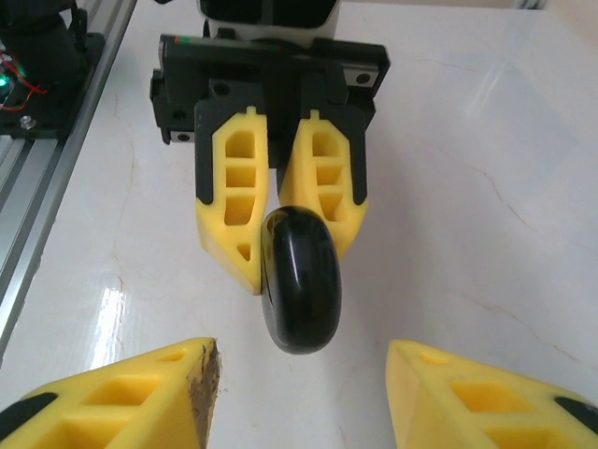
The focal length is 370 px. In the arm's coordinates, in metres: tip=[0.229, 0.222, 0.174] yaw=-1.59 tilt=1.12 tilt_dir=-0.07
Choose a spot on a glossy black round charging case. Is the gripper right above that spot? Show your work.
Glossy black round charging case: pixel (301, 282)
Going straight down, the gripper lands at: (273, 439)
Gap right in the picture: about 0.000 m
Gap up in the picture: about 0.021 m
Picture right, in the arm's axes = (cos(yaw), sin(yaw)) = (cos(-1.59), sin(-1.59)) = (-0.019, -1.000)
Picture up, in the arm's axes = (-sin(yaw), cos(yaw)) = (1.000, -0.019)
Move = gap right * picture right + gap up * picture up = 0.000 * (-0.019, -1.000) + 0.021 * (1.000, -0.019) = (0.021, 0.000) m
New position = tip + move = (0.229, 0.222) + (0.021, 0.000) = (0.250, 0.222) m
Length of the move = sqrt(0.021^2 + 0.000^2) = 0.021 m
Lined up (within 0.02 m)? 0.021 >= 0.02, so no
